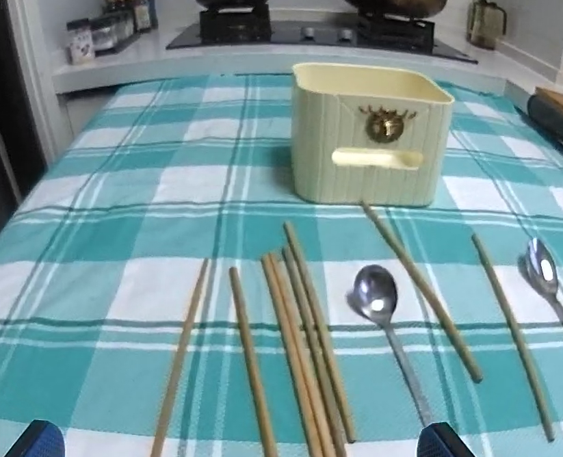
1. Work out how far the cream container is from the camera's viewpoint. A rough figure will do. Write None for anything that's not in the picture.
40 cm.
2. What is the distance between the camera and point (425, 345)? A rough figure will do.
29 cm.
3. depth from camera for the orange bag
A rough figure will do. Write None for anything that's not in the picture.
None
